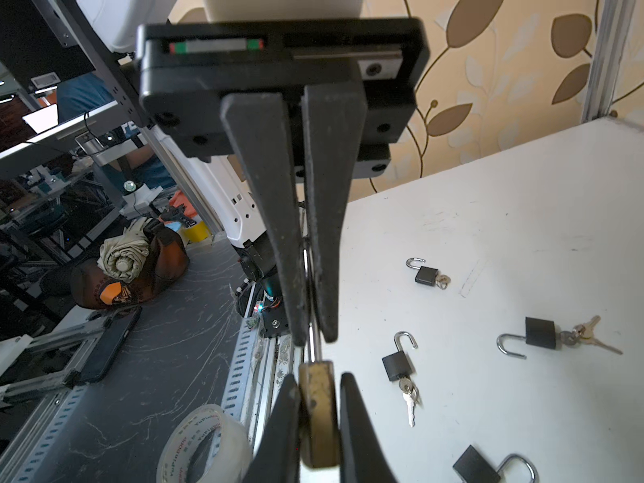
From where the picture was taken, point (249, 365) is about 44.8 centimetres away.
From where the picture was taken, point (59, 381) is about 56.0 centimetres away.
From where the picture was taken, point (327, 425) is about 7.0 centimetres away.
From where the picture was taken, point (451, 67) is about 60.0 centimetres away.
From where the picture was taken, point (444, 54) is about 58.5 centimetres away.
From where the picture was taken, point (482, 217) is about 50.9 centimetres away.
